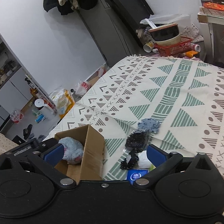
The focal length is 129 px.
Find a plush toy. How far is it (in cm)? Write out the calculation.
Pixel: (71, 148)
Endpoints: (69, 136), (75, 164)
Apparent span = √((75 - 69)² + (164 - 136)²) = 29 px
True span ≈ 8.9 cm
Distance from the camera = focal length × true span / apparent span = 129 × 8.9 / 29 = 39.6 cm
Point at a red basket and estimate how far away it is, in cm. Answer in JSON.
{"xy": [173, 46], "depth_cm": 49.3}
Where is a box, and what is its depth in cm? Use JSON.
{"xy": [92, 151], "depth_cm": 32.2}
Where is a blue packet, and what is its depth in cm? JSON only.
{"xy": [136, 174], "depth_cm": 27.0}
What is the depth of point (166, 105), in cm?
38.3
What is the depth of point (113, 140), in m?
0.405
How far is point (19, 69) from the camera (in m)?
1.955
